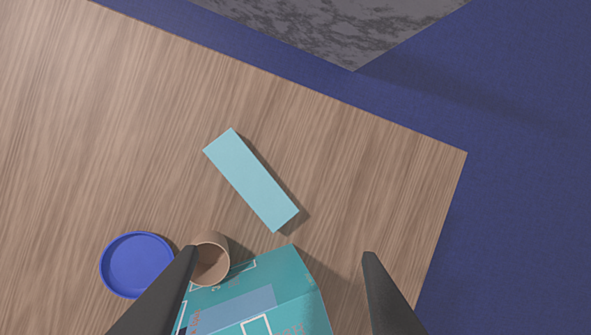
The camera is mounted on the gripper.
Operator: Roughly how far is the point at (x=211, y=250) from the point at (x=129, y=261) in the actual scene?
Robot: 4 inches.
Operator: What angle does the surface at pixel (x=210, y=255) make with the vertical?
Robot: 90 deg.
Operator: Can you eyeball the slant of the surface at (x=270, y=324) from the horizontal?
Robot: 0 deg.
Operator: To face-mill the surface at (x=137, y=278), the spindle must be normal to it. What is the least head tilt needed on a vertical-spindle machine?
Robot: 0 deg.
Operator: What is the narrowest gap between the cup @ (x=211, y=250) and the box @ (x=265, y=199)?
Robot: 2 inches.
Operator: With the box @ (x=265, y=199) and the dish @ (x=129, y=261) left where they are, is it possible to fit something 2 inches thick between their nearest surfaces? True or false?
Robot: True.
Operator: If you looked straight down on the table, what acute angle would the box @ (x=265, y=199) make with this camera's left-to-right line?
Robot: 51 deg.
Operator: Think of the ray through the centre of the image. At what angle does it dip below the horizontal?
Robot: 77 deg.
